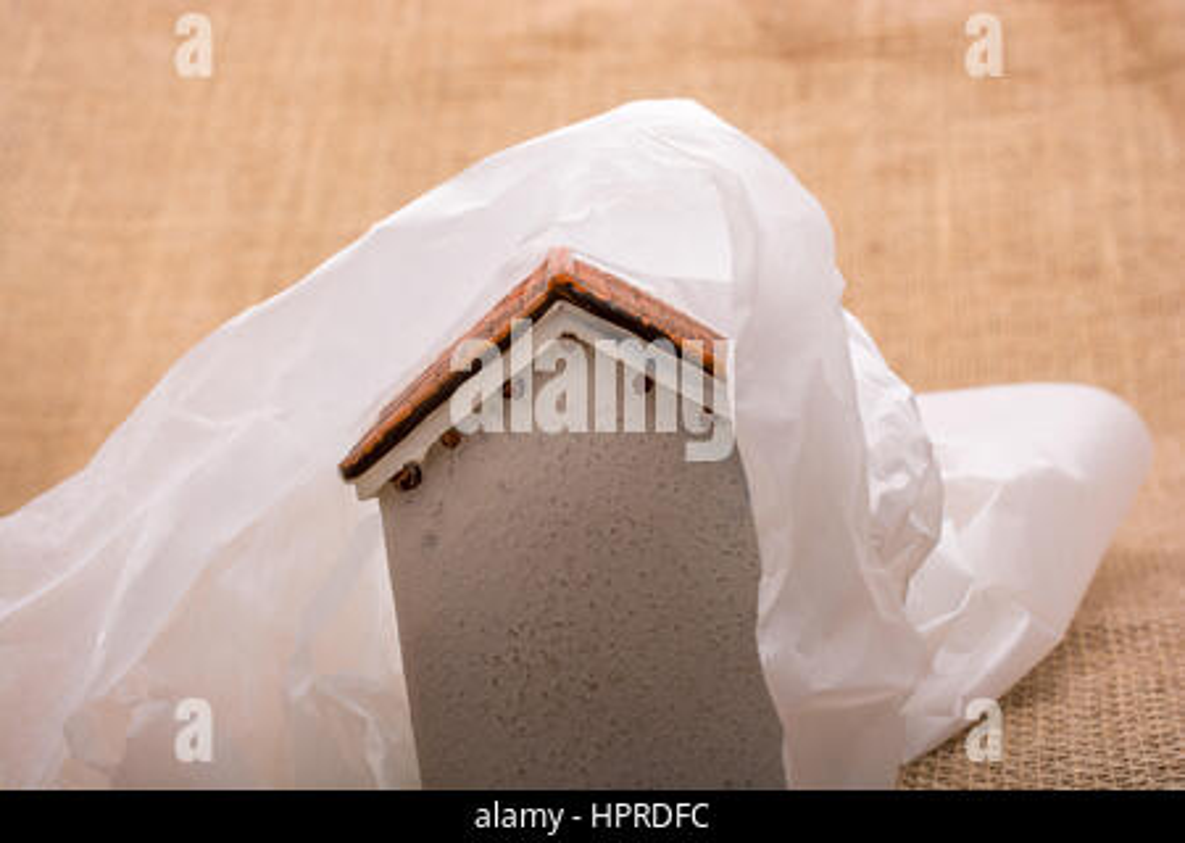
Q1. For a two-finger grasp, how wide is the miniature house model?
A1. 7.3 cm.

